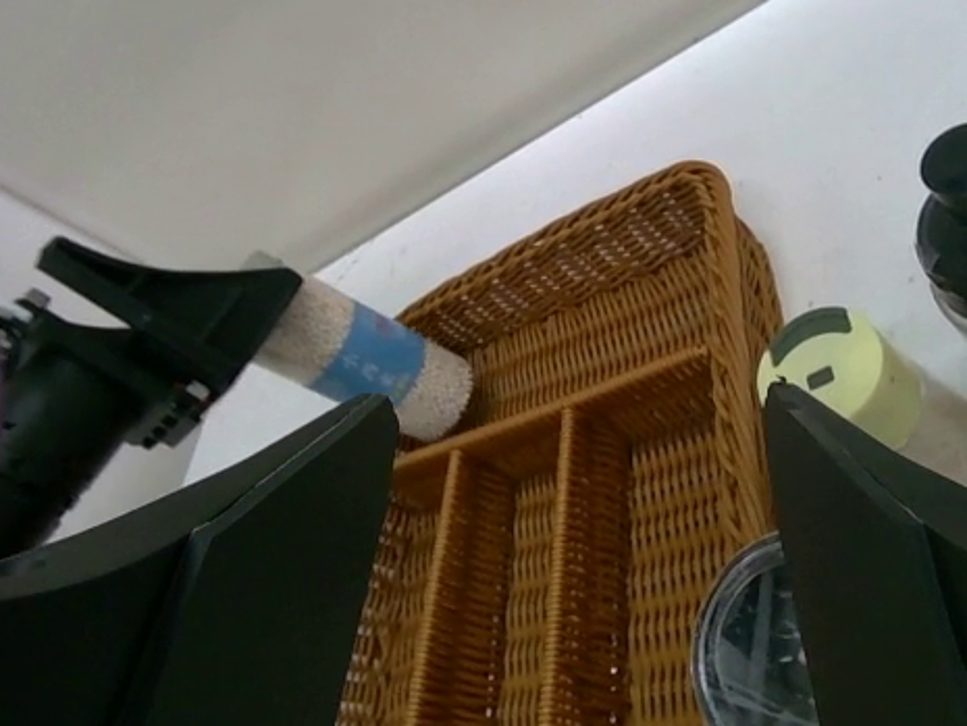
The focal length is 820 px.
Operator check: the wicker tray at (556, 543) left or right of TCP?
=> Left.
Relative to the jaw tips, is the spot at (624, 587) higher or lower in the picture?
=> Lower.
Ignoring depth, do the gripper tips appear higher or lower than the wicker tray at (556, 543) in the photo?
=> Higher.
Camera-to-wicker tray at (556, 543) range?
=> 0.375 m.
